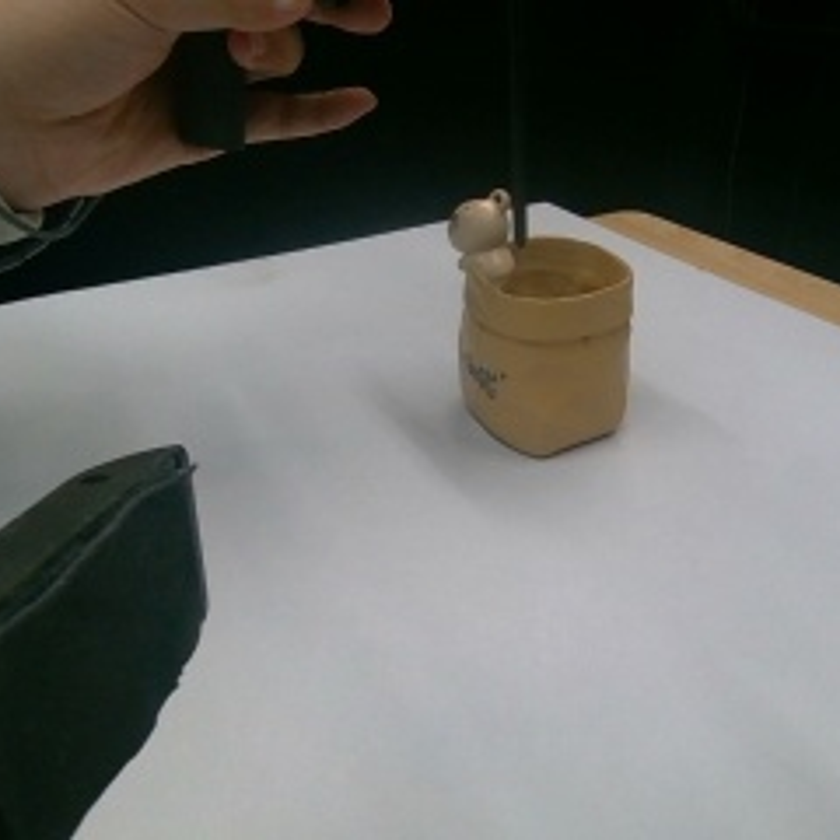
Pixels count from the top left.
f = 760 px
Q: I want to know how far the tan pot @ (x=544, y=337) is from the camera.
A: about 31 centimeters
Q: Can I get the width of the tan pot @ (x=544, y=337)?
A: about 8 centimeters
